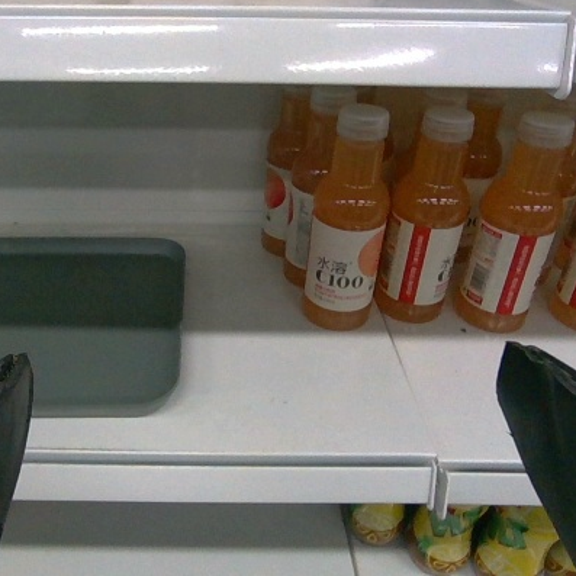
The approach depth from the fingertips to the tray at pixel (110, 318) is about 34 centimeters.
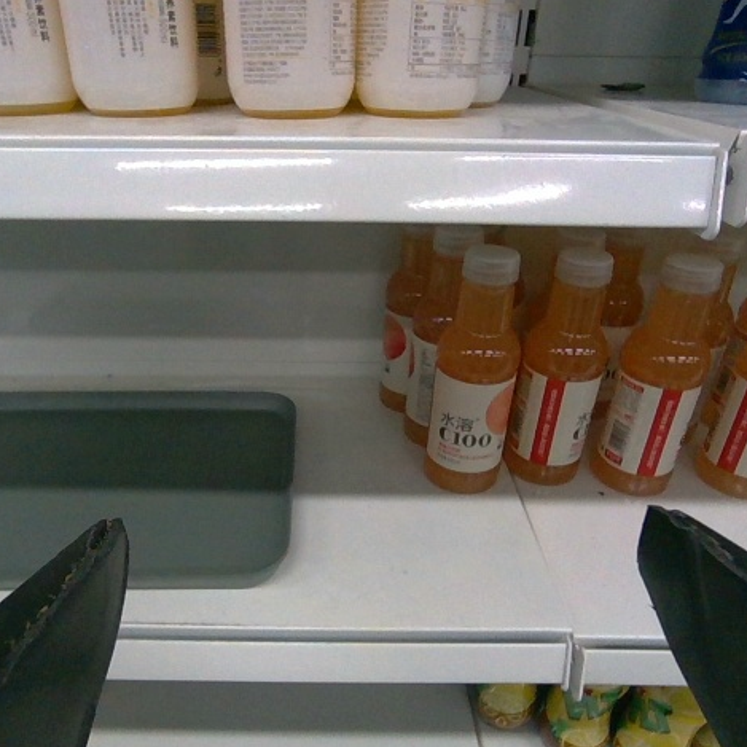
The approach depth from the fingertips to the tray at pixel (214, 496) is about 32 centimeters.
